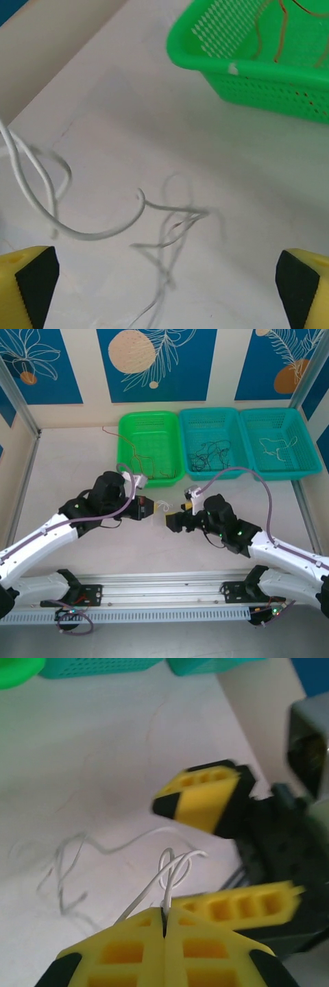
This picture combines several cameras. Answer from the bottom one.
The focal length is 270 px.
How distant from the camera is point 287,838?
0.169 metres

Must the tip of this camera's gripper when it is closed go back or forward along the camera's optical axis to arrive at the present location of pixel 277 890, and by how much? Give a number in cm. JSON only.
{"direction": "forward", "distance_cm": 3.2}

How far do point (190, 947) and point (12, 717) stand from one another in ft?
1.035

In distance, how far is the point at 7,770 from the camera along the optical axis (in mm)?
273

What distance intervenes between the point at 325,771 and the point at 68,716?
30.9 cm

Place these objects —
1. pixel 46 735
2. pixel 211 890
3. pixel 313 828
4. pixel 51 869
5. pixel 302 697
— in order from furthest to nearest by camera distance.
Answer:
1. pixel 302 697
2. pixel 211 890
3. pixel 46 735
4. pixel 51 869
5. pixel 313 828

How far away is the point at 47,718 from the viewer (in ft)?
1.035

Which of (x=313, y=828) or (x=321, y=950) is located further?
(x=321, y=950)

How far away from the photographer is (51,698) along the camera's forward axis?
1.067 feet

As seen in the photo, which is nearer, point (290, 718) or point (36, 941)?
point (290, 718)

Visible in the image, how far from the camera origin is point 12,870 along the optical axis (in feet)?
0.835

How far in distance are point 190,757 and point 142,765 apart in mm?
115

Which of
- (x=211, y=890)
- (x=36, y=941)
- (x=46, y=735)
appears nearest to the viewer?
(x=36, y=941)

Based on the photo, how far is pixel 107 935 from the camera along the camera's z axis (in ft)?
0.237

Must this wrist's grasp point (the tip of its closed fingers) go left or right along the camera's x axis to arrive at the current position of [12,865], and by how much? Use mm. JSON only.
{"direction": "left", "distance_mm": 147}

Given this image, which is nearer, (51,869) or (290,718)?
(290,718)

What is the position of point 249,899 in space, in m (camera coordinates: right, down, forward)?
(0.040, 0.036, 0.126)

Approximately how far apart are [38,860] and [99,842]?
0.239 feet

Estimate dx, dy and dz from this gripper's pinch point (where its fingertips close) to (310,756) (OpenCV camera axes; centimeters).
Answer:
(6.8, -6.6, 3.2)

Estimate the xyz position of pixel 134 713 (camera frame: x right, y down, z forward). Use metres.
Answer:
(-0.046, -0.166, 0.410)

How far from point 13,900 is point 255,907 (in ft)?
0.738

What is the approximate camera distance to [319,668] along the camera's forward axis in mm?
539

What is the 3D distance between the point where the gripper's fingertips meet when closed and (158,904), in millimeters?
269

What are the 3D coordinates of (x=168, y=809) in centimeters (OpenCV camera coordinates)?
(0.3, -0.9, 19.5)

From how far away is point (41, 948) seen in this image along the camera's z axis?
255 millimetres

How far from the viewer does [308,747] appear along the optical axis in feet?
0.413
